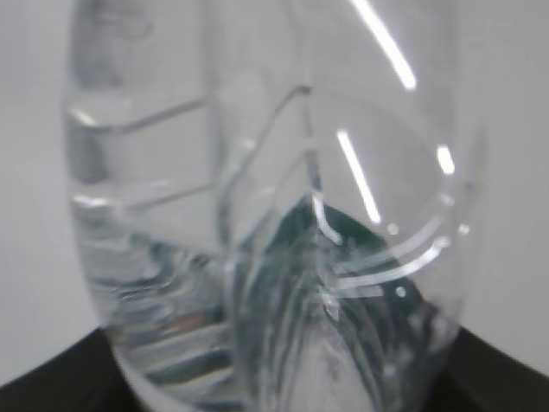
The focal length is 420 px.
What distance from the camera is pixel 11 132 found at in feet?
1.100

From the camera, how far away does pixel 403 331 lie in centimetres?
9.2

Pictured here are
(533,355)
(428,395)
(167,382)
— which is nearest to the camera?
(428,395)

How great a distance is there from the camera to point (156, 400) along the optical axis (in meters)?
0.093

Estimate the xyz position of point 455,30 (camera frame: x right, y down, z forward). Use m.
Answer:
(0.151, -0.146, 0.351)

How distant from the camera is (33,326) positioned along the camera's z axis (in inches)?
14.22

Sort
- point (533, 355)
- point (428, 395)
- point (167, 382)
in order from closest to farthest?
1. point (428, 395)
2. point (167, 382)
3. point (533, 355)

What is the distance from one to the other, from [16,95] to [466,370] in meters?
0.376

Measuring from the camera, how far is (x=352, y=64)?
0.361m

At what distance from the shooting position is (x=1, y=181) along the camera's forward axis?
1.077 ft

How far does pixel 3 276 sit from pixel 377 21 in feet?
1.211

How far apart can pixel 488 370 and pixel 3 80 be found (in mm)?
374

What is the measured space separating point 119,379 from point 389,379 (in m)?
0.061

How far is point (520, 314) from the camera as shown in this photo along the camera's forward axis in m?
0.322

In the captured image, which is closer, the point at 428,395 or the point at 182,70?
the point at 428,395

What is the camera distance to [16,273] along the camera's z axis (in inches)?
13.63

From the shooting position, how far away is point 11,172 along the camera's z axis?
337 mm

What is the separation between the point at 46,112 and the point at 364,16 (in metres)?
0.289

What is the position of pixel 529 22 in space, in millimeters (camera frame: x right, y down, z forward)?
(197, -142, 324)

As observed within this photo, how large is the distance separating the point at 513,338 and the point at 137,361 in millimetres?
327

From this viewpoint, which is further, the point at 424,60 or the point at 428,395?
the point at 424,60

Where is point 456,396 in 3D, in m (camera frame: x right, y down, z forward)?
(0.027, 0.028, 0.065)

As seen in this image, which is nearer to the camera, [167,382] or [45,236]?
[167,382]
